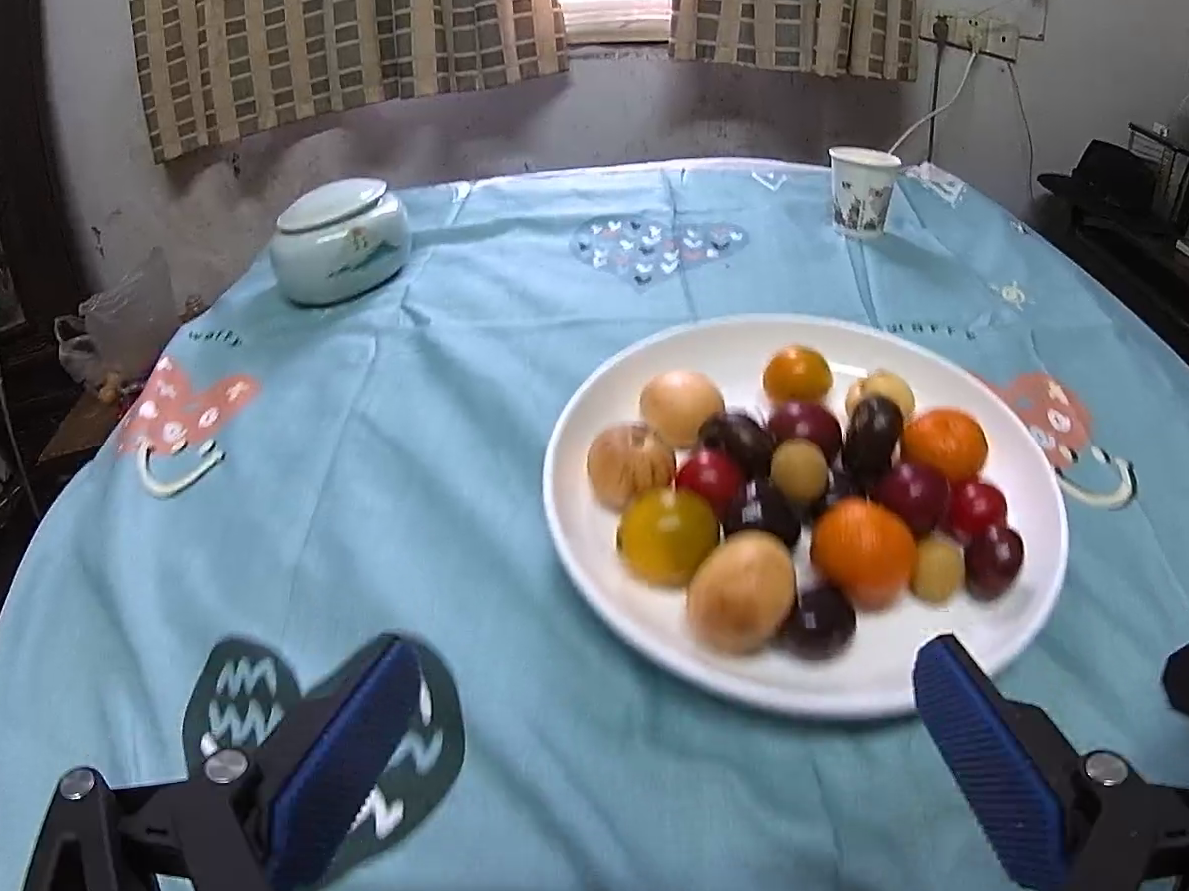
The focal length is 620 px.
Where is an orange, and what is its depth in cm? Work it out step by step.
Position in the image: (861, 547)
Endpoints: (835, 585), (896, 516)
Apparent span = sqrt((896 - 835)^2 + (585 - 516)^2) = 92 px
Physical span: about 3.7 cm
Distance from the camera = focal length * physical span / apparent span = 620 * 3.7 / 92 = 24.9 cm
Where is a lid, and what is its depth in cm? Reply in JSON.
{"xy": [334, 201], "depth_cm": 45.2}
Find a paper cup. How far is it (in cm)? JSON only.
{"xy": [861, 174], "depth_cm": 52.0}
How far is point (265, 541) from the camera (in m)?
0.282
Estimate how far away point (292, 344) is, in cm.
43.1
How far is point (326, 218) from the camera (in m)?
0.438
